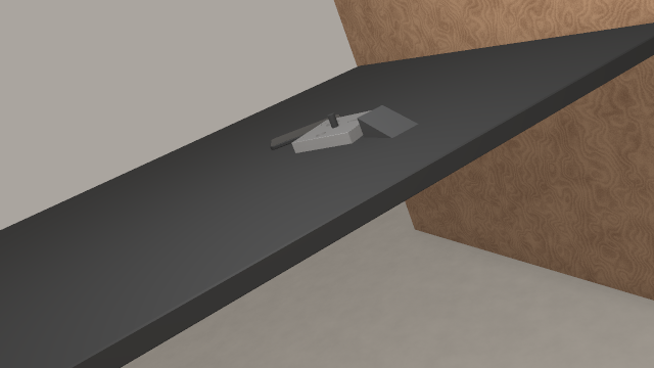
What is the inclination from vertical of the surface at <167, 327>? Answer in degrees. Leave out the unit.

0

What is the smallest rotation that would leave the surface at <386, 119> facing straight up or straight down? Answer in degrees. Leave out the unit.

23

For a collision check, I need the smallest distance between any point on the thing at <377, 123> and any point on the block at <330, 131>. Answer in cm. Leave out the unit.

1.1

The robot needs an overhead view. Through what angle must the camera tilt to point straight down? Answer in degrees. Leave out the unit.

73

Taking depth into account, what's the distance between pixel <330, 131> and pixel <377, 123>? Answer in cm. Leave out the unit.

10.8

